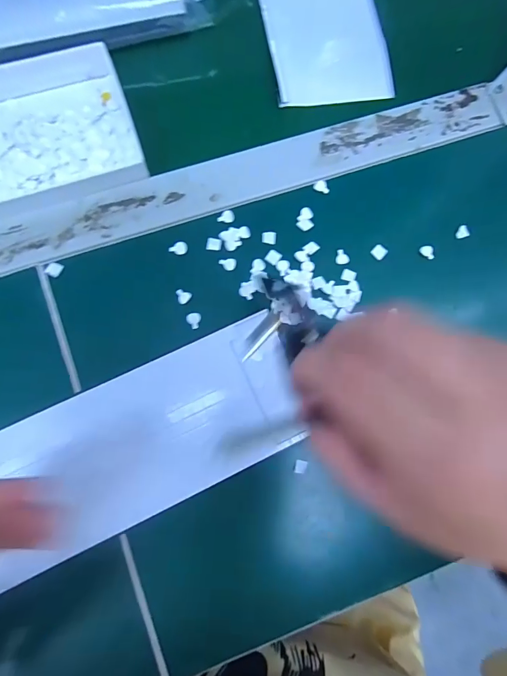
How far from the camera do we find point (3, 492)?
0.158 m

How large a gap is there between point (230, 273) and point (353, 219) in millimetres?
105

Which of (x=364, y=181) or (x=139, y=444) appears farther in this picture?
(x=364, y=181)

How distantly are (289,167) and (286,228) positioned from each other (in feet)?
0.162

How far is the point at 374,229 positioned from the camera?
287 mm

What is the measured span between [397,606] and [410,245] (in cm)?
35.9

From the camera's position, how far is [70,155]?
0.277 metres

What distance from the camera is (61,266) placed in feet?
0.875

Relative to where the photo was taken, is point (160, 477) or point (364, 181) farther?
point (364, 181)

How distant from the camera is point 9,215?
262 millimetres

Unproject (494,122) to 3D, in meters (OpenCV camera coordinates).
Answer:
(0.200, -0.179, 0.304)

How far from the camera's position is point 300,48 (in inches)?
11.95

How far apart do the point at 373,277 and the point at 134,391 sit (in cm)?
19.8

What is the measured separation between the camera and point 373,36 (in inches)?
12.19

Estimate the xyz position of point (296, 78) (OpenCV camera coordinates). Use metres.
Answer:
(0.035, -0.211, 0.298)

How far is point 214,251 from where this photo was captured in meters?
0.274

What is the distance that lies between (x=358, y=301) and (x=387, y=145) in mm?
131

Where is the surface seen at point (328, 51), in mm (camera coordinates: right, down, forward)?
(63, -240, 307)

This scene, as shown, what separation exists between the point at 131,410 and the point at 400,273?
22.8cm

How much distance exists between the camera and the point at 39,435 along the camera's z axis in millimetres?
249
